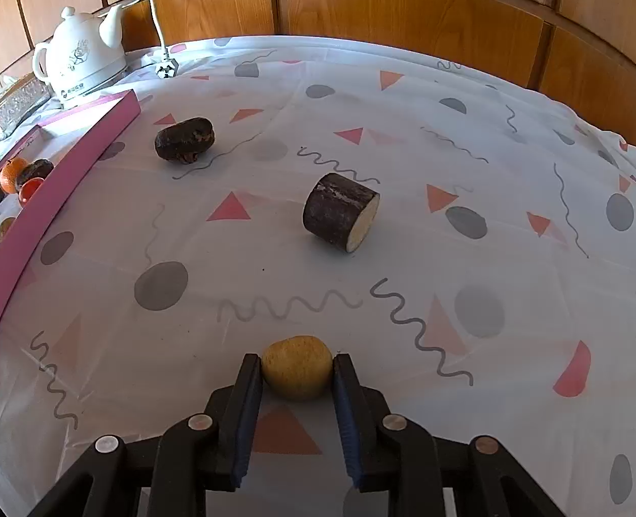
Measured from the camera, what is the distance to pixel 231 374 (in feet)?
0.398

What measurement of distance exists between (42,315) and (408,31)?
503 mm

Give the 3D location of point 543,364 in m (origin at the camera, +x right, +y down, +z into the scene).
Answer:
(0.118, 0.051, 0.123)

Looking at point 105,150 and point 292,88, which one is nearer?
point 105,150

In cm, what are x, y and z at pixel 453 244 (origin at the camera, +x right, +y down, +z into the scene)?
(8.1, -0.9, 17.4)

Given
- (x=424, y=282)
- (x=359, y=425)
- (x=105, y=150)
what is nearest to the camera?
(x=359, y=425)

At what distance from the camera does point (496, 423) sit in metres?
0.107

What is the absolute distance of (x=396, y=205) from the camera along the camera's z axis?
193 millimetres

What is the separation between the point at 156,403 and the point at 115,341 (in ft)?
0.134

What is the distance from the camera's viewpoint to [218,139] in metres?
0.240

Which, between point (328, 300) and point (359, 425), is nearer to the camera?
point (359, 425)

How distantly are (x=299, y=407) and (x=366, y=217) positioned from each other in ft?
0.311

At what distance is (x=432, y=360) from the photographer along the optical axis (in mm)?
128

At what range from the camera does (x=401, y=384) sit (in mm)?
121

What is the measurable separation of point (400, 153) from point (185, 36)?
47.2 centimetres

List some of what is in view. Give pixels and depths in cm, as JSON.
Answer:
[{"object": "tabletop", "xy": [404, 103], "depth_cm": 28.1}, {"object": "dark-skinned cut chunk", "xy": [341, 212], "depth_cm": 14.6}, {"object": "small yellowish fruit", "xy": [297, 367], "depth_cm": 10.5}]

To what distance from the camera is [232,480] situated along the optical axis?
60mm

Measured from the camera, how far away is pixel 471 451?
65 millimetres
